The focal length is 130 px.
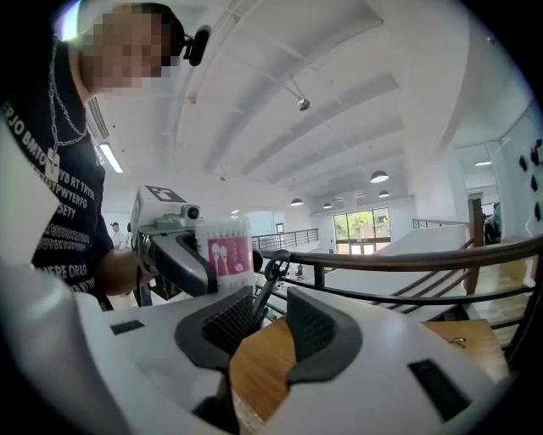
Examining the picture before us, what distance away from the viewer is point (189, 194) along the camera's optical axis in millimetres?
3945

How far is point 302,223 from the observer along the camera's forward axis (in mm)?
6729

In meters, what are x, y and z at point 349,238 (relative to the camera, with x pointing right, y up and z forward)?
(4.404, -0.899, 6.476)

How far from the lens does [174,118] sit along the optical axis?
164.5 centimetres

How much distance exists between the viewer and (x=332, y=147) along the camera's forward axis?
3.574 metres

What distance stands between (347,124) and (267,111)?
2.087 meters

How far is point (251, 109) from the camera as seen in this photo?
208.4 centimetres

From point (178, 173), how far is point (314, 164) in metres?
4.781

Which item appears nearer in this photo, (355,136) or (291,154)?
(355,136)

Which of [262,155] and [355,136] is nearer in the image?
[355,136]

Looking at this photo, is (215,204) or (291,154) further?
(215,204)

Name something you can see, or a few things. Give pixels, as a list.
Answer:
- pink label (224, 255)

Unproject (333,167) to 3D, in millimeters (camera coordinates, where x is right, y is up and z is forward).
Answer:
(2439, 2145, 4543)

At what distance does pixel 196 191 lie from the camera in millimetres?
4086

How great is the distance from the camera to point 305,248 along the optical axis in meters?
6.706

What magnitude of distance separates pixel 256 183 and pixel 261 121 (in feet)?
9.671

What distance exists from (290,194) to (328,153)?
282.6 centimetres

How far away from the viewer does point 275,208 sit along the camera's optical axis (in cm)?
586.5
